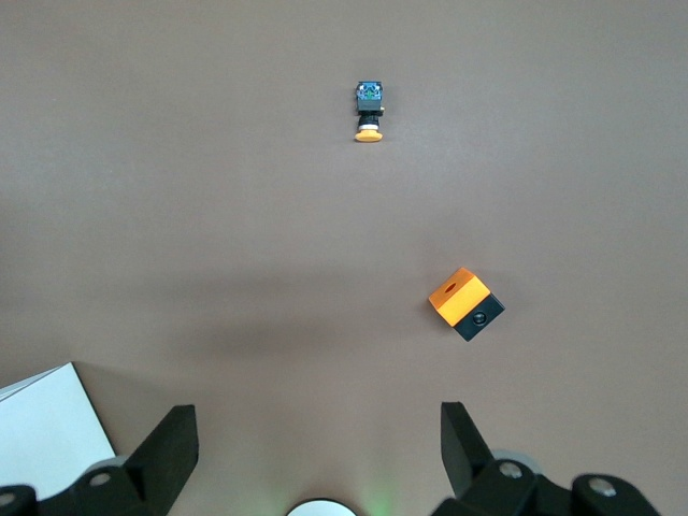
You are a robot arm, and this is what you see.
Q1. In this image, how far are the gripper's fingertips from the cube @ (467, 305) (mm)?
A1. 445

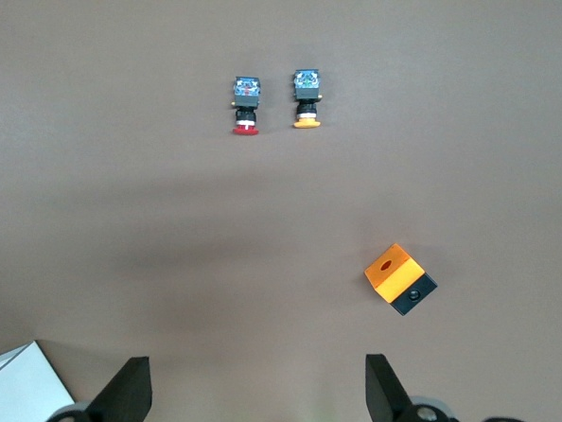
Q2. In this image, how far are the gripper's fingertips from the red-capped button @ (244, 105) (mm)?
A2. 428

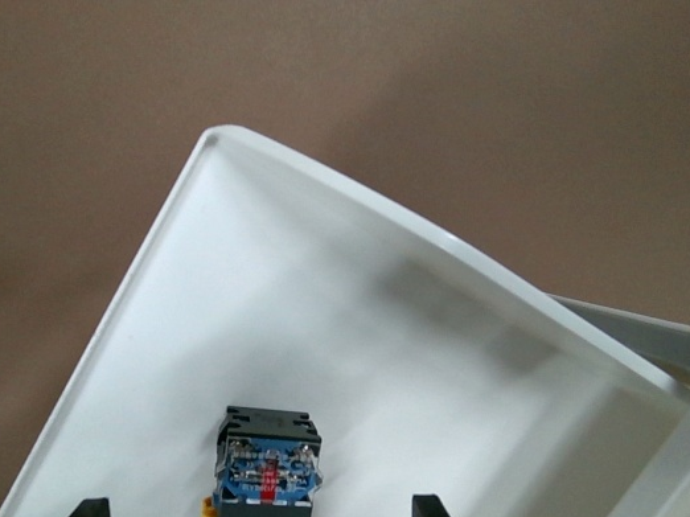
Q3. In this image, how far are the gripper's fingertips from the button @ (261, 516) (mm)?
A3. 13

